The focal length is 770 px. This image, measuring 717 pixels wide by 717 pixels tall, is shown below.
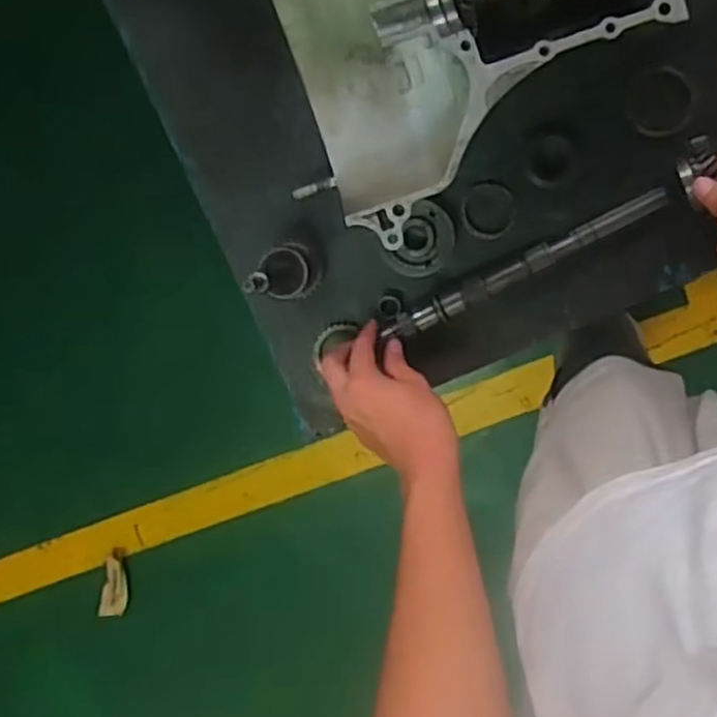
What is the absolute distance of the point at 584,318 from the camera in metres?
0.713

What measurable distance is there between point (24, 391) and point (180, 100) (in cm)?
120.5

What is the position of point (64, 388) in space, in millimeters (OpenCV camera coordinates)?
(-647, 62, 1782)

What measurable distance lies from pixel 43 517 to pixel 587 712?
1.621 m

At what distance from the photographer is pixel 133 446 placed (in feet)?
6.153

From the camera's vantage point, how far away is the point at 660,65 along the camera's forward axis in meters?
0.620

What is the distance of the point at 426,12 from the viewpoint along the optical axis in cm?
56.6

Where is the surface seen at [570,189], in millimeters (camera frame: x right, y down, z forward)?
(190, -151, 670)

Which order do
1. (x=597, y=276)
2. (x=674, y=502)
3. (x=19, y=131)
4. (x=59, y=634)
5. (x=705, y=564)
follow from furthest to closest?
(x=59, y=634) > (x=19, y=131) > (x=597, y=276) > (x=674, y=502) > (x=705, y=564)

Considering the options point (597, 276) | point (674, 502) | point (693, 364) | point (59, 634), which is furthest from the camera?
point (59, 634)

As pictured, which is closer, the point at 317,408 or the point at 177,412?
the point at 317,408

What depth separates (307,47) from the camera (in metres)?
0.677

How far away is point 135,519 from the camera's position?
163.1 centimetres

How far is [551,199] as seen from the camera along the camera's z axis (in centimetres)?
67.3

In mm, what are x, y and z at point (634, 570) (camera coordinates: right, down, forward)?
(155, 118, 433)

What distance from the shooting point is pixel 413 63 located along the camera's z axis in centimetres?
66.2

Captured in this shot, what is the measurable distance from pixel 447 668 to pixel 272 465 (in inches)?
46.39

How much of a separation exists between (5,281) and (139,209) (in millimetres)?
316

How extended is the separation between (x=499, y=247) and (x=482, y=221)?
0.094ft

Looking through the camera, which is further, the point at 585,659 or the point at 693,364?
the point at 693,364

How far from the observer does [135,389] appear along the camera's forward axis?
184.9 cm

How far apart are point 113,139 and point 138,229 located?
208 millimetres

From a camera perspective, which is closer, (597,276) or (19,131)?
(597,276)
